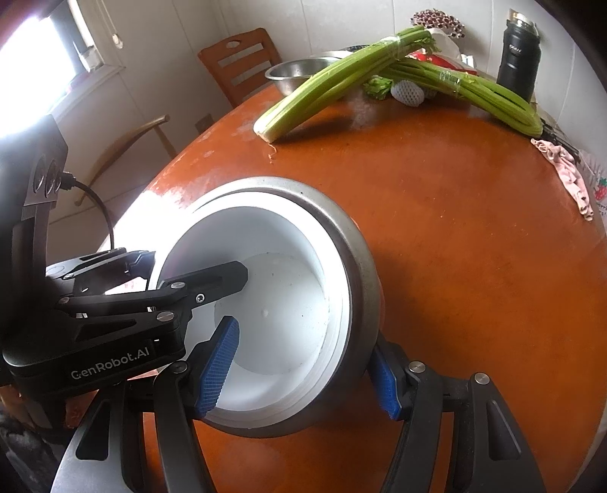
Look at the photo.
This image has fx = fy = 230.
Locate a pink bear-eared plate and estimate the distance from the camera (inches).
The camera can't see the pink bear-eared plate from here.
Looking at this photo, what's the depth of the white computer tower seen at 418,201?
I can't tell, because I don't see any white computer tower.
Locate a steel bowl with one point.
356,258
